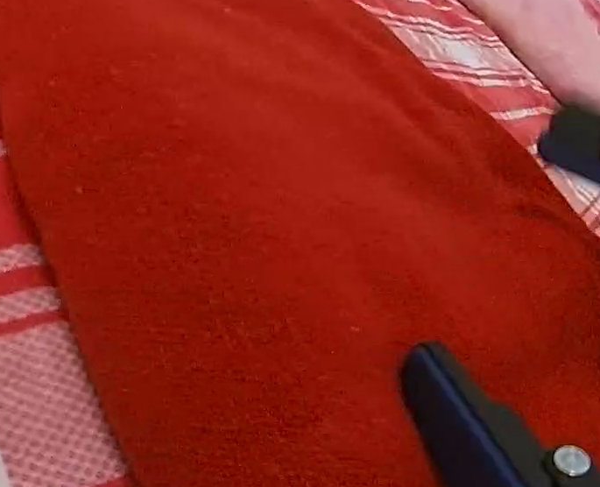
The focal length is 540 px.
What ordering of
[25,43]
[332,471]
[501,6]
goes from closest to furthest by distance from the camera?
1. [332,471]
2. [25,43]
3. [501,6]

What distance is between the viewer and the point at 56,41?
0.126 meters

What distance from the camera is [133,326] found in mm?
106

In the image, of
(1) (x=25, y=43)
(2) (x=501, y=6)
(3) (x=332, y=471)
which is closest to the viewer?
(3) (x=332, y=471)

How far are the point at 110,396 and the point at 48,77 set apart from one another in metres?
0.082

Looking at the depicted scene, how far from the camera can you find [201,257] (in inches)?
4.33

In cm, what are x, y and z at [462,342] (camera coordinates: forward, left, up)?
(13.7, -4.4, -2.6)

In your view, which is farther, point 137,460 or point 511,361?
point 511,361

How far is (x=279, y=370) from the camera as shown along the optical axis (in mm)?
103

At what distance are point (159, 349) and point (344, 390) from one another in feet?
0.125

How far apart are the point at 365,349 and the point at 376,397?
0.43 inches

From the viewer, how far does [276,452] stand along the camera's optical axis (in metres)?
0.096

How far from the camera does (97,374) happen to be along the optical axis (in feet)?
0.361

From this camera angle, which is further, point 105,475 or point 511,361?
point 511,361

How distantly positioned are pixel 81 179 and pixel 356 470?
87 millimetres

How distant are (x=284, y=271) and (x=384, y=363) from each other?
3.0 cm

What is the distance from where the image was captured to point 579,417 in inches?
5.67

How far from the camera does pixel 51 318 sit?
120mm

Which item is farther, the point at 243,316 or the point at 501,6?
the point at 501,6

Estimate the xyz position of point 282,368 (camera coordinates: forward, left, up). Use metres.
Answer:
(0.103, 0.003, -0.024)

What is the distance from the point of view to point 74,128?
4.64 inches

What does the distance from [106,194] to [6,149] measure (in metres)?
0.040

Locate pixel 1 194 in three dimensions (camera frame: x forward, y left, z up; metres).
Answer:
(0.131, 0.082, 0.013)
